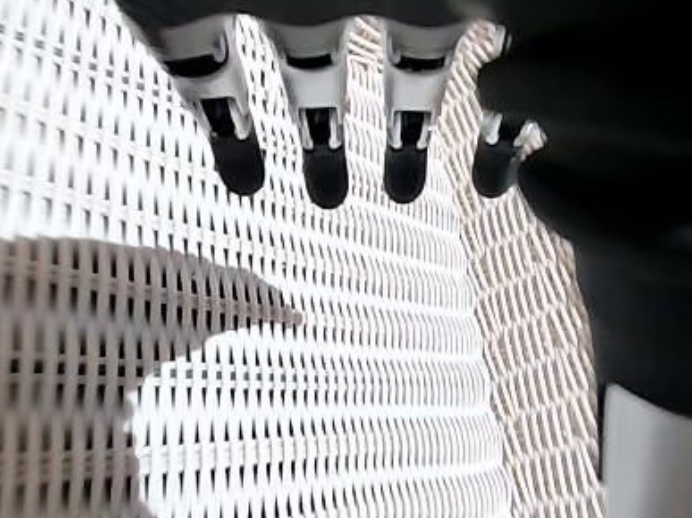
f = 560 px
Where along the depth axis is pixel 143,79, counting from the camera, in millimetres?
229 mm

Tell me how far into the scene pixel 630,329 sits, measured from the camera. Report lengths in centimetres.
6.1 cm

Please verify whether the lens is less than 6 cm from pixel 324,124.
no

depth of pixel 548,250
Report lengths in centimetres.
32.2 cm

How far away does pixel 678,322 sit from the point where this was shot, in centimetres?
5.7 cm

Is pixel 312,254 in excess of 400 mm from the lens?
no

